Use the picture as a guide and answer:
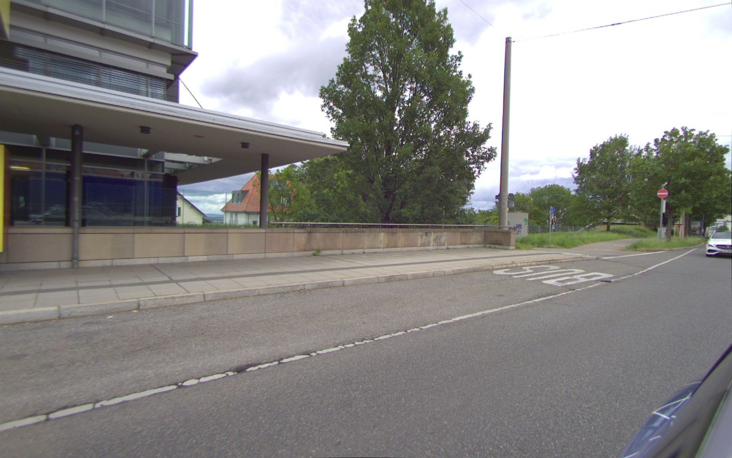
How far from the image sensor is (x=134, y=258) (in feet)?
31.3

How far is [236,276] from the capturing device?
811 cm

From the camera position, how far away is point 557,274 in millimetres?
11383

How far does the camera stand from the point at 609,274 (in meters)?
11.9

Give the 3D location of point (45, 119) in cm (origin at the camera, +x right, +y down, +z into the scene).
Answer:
(-693, -221, 831)

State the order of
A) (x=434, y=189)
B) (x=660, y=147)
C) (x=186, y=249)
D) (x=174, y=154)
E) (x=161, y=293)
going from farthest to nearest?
(x=660, y=147)
(x=434, y=189)
(x=174, y=154)
(x=186, y=249)
(x=161, y=293)

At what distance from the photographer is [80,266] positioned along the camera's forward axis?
8.87m

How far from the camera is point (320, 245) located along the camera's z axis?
42.8 feet

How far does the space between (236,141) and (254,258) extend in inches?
130

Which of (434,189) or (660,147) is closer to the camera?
(434,189)

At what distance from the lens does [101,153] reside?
12333 millimetres

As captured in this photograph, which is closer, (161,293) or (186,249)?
(161,293)

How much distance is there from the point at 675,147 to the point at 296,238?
1370 inches

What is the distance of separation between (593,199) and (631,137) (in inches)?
400

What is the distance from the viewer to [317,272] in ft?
29.7

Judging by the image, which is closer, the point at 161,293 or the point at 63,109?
the point at 161,293

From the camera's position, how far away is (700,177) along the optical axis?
92.2 ft

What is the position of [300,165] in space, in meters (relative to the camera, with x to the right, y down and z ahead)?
(-3.33, -3.11, 20.91)

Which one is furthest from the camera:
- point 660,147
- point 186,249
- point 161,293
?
point 660,147

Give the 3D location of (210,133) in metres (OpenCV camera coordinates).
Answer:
(-3.66, -2.14, 9.18)

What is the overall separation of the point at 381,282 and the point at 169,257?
5.72 meters

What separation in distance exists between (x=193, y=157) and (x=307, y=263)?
289 inches

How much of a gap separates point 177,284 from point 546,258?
12.4 m
